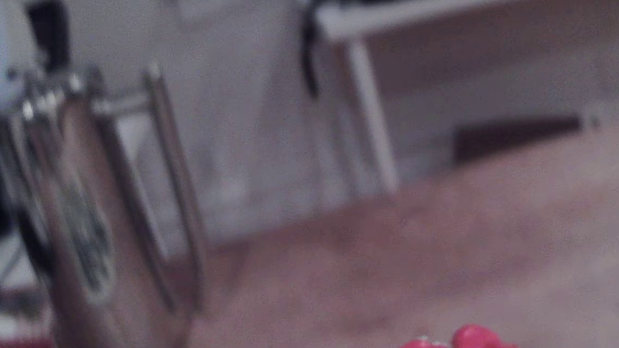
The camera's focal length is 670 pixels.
How far away from the viewer does the point at (66,169) sit?
A: 790mm B: 368mm
Answer: B
How far away from the viewer does the point at (184,314) sit?
A: 465mm B: 2002mm C: 224mm D: 965mm
Answer: A
How far away from the viewer does the point at (116,166) sit?
A: 826mm B: 572mm C: 396mm
Answer: C
How far away from the viewer does the point at (460,217) sit?
A: 280mm B: 533mm
Answer: B
